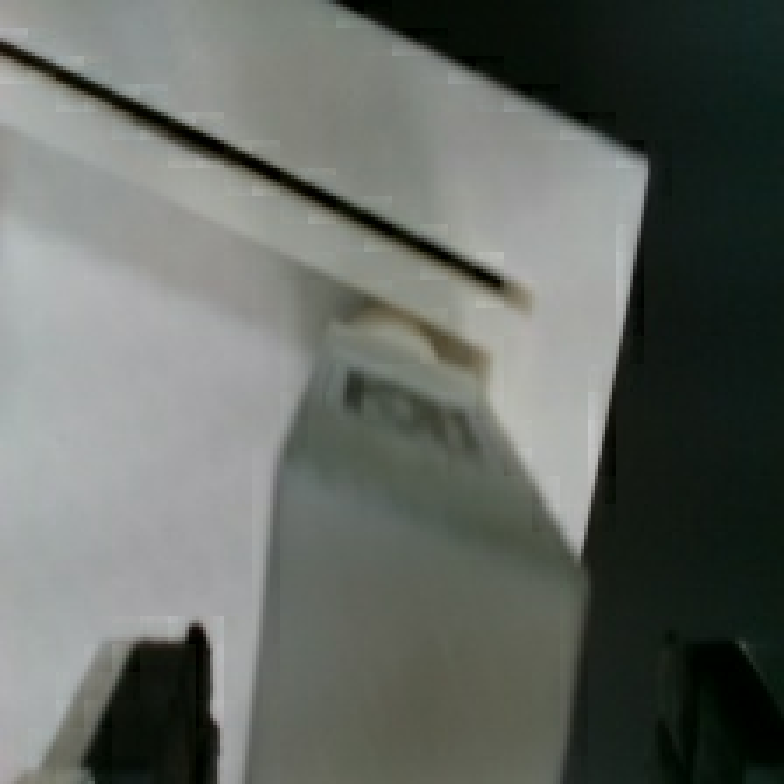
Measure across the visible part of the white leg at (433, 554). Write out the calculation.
True size ≈ 3.5 cm
Edges: (270, 538), (583, 569)
Size in pixels = √((583 - 270)² + (569 - 538)²) = 315 px
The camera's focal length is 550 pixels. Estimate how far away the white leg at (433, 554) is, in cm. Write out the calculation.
Distance from the camera = focal length · true size / size in pixels = 550 · 3.5 / 315 = 6.1 cm
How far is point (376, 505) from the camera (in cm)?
6.0
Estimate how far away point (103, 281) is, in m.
0.14
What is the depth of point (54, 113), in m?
0.11
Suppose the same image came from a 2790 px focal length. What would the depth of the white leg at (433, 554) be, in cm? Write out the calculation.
Distance from the camera = focal length · true size / size in pixels = 2790 · 3.5 / 315 = 31.0 cm
